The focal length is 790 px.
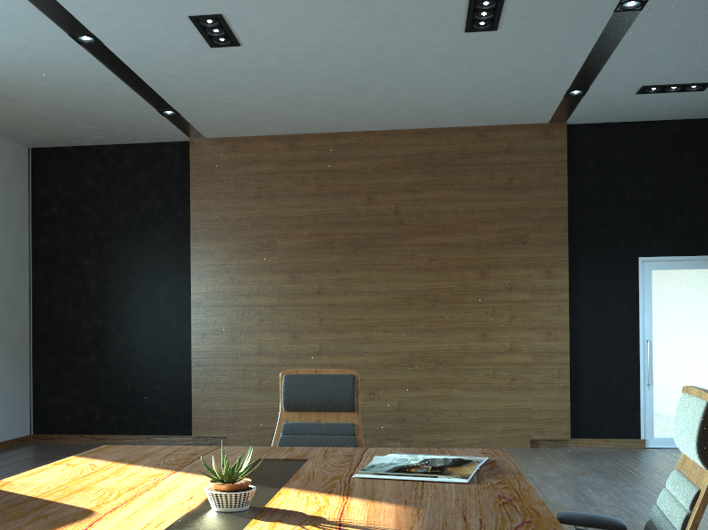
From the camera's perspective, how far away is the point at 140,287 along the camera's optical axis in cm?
970

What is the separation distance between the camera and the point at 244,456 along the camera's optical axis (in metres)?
3.16

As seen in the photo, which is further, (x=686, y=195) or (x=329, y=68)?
(x=686, y=195)

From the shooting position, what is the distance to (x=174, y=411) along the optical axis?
9.52 metres

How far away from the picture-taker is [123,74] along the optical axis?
737 centimetres

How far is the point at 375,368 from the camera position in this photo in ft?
30.4

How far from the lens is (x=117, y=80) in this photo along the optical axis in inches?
296

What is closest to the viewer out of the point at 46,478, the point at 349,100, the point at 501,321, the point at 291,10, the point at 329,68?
the point at 46,478

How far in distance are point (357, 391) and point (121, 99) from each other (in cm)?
538

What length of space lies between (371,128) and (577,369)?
3.66 meters

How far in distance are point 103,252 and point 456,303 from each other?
4.37m

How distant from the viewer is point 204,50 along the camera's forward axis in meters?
6.82

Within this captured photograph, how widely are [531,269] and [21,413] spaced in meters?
6.36

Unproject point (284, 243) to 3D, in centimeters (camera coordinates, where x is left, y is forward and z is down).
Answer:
(83, 949, -26)

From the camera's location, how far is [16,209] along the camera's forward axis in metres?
9.60

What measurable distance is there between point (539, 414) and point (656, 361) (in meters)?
1.44

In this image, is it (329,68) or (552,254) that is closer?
(329,68)

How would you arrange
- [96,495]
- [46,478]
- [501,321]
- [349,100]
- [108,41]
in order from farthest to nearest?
1. [501,321]
2. [349,100]
3. [108,41]
4. [46,478]
5. [96,495]

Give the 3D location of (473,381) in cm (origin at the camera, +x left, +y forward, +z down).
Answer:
(-138, 916, 135)

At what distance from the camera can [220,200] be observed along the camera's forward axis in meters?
9.61

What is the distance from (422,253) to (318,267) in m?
1.23

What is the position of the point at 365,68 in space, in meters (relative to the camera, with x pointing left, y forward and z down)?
(-0.10, 7.37, -1.77)

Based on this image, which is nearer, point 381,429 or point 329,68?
point 329,68
